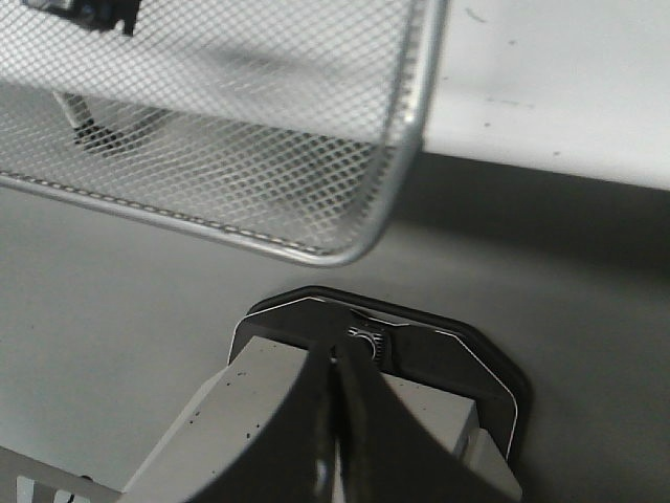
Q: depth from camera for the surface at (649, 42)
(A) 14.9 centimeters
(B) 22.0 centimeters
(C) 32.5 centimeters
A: B
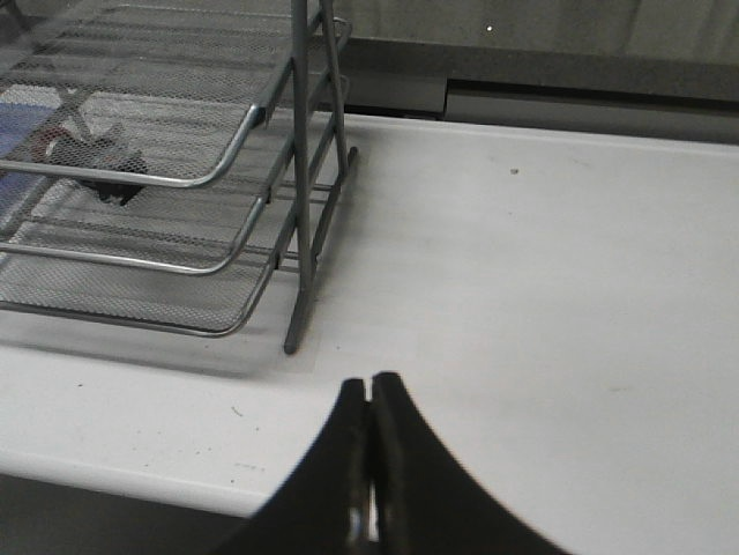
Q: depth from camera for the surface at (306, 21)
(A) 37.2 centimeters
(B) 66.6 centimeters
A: A
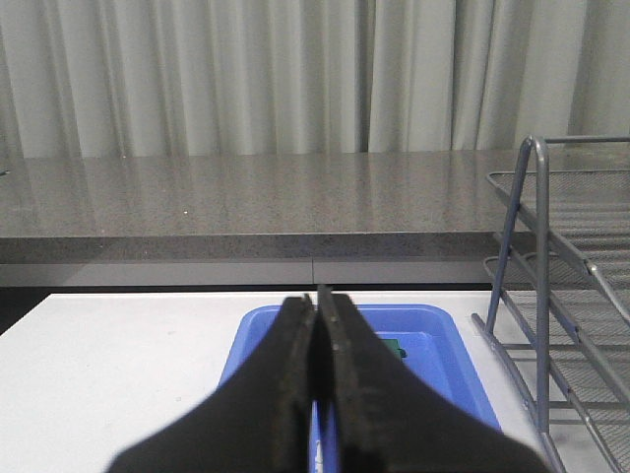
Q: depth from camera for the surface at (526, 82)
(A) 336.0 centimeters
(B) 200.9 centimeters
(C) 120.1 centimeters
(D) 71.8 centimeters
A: C
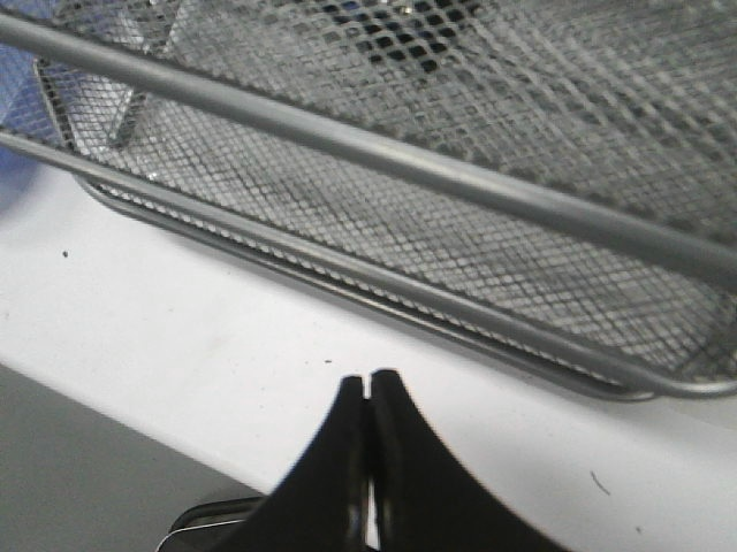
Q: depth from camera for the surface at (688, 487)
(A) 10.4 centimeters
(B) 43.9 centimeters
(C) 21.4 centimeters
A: C
